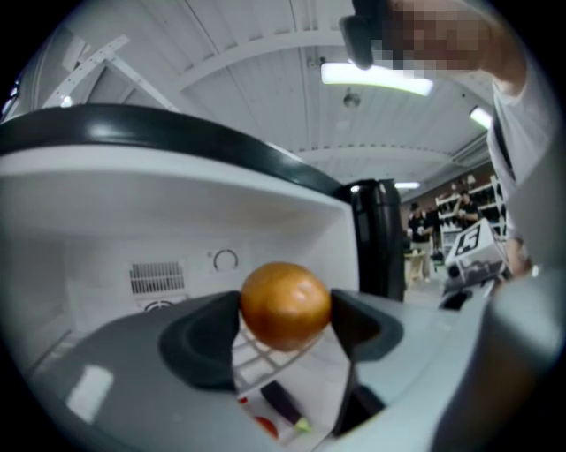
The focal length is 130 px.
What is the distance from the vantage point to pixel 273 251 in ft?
0.666

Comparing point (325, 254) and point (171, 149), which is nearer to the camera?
point (171, 149)

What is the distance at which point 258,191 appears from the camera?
0.064 meters

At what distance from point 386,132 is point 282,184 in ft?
9.570

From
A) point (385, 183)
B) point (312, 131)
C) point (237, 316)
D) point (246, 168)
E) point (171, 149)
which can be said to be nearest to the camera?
point (171, 149)

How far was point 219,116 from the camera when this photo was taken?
55.16 inches

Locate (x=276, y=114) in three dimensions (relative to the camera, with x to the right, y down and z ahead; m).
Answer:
(-0.098, -1.519, 1.500)

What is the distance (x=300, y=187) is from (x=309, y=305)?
7.2 cm

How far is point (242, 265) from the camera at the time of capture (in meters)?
0.250

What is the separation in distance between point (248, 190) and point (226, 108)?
2.049 meters

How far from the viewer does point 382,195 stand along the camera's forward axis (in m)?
0.114

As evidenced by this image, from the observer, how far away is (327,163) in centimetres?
278.6

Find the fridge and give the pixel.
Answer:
(133, 221)

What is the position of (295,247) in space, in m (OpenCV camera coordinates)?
(0.016, 0.029, 0.172)

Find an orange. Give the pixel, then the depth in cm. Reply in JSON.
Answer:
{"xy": [283, 297], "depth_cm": 7.0}

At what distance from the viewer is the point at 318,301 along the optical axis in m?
0.074

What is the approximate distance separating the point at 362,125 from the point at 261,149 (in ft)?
8.354

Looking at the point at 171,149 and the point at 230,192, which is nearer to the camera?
the point at 171,149

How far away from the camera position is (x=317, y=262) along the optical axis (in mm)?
149
